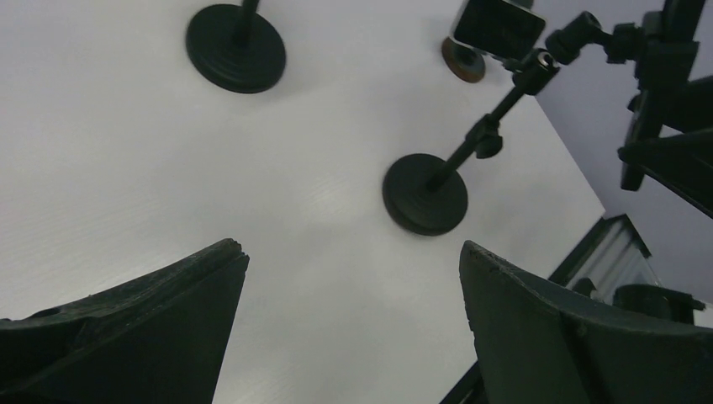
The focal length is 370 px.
Prompt: Measure the gap from the fingertips to the clamp stand near (424, 193). [inches]
Response: 12.5 inches

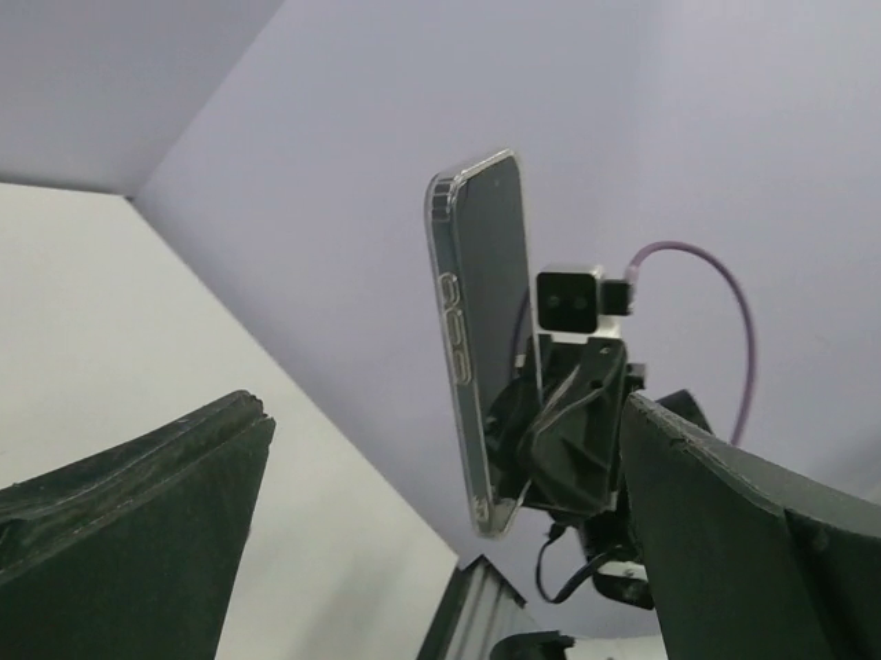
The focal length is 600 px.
Prompt: Measure the gap from the fingertips to the phone near (478, 241). [inches]
Response: 3.3 inches

